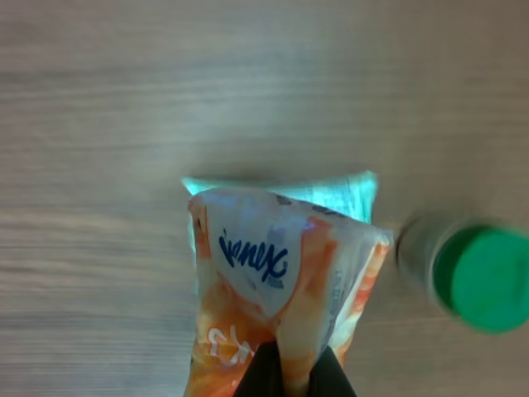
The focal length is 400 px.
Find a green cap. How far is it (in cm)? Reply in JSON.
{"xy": [491, 273], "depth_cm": 23.7}
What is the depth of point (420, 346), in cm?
33.2
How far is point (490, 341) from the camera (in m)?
0.342
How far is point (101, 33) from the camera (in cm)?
25.8
